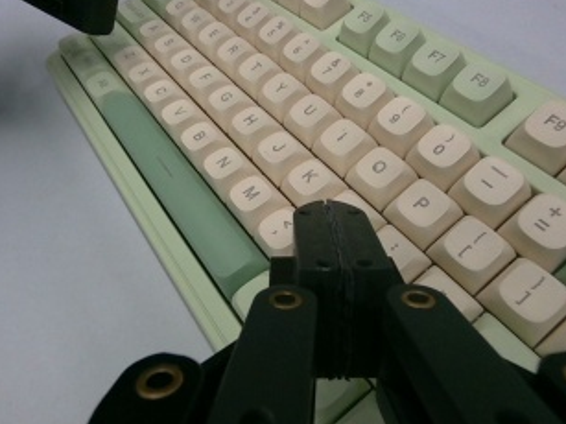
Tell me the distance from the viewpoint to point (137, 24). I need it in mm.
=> 214 millimetres
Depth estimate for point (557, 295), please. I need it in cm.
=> 10.0 centimetres
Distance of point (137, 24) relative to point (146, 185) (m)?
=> 0.105 metres
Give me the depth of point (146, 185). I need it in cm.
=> 16.3 centimetres
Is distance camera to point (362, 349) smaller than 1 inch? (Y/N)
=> N
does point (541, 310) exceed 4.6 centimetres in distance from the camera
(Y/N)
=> Y
